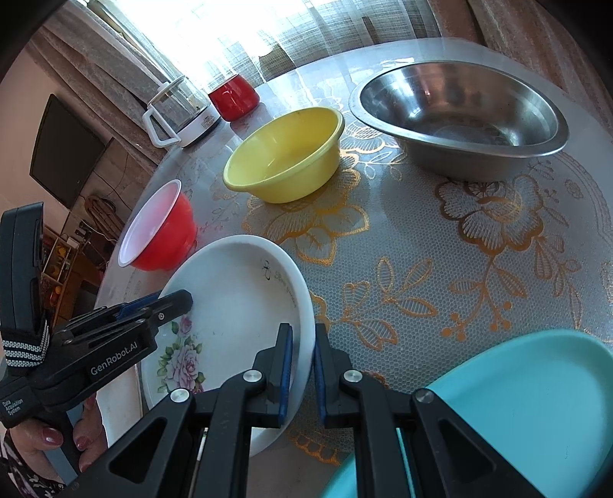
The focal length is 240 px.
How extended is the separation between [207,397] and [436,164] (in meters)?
0.18

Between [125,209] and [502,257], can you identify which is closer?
[502,257]

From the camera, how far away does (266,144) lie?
0.706 ft

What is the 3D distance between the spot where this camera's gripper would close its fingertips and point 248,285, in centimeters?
5.4

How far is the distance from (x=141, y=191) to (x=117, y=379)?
1.49 m

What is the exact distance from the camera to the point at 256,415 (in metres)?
0.06

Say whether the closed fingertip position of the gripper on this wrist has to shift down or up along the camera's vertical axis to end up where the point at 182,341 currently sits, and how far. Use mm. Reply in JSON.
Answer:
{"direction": "down", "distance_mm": 23}

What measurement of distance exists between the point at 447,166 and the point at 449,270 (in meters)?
0.07

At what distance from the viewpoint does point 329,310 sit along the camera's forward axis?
135mm

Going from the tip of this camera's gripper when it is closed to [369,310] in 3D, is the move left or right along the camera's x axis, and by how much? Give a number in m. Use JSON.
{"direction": "right", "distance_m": 0.036}

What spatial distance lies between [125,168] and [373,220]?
1.56 m

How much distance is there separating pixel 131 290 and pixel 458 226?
0.38 metres

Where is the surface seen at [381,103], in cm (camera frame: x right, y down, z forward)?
(6.5, -13.5, 15.1)

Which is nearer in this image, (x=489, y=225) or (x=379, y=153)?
(x=489, y=225)

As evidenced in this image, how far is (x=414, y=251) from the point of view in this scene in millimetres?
127

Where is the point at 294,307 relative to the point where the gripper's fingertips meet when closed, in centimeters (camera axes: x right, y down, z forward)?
(-0.5, -1.4, 0.1)

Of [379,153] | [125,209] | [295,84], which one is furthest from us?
[125,209]

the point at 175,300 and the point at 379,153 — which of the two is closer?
the point at 175,300

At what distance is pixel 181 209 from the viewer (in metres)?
0.20

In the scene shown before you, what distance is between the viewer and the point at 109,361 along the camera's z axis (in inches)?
3.25

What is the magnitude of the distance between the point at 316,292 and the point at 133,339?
11.3cm

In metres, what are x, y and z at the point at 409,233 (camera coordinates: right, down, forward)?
(0.066, -0.021, 0.134)

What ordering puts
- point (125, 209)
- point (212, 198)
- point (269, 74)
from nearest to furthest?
point (212, 198), point (269, 74), point (125, 209)

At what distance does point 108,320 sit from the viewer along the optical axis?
0.14 m

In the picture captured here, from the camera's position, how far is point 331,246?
6.11 inches

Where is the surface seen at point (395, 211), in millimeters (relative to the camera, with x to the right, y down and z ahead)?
(63, -37, 145)

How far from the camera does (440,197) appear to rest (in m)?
0.13
